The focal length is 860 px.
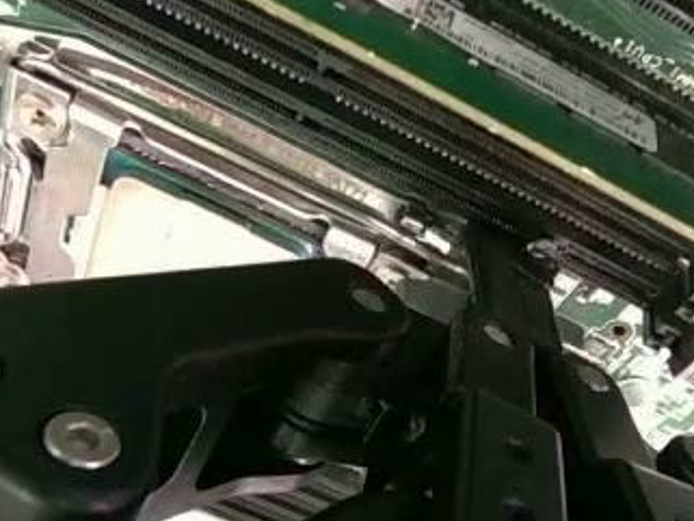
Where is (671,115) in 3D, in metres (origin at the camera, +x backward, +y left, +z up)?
(-0.127, -0.049, 0.022)

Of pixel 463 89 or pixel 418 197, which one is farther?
pixel 418 197

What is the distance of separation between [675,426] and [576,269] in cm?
5.2

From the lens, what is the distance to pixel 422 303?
0.427ft

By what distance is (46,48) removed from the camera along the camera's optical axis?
15.2 centimetres

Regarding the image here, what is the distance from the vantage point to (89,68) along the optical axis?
0.499ft

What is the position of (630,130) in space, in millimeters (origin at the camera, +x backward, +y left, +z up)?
(-116, -39, 18)

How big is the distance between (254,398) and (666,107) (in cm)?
7.5

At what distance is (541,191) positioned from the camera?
143 mm

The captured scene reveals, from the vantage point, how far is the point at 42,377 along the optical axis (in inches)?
3.01

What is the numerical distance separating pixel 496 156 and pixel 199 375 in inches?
2.83

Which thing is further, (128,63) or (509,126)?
(128,63)

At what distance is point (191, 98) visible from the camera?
0.498ft

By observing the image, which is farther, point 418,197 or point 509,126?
point 418,197

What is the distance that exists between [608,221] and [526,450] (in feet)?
0.211

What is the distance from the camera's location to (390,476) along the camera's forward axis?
0.103 meters

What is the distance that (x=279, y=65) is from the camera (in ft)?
0.467

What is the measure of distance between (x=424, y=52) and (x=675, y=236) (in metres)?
0.059

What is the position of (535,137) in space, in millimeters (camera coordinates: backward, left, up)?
(-106, -24, 15)

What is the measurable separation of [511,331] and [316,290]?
0.032m

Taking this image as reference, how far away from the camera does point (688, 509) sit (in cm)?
9.0
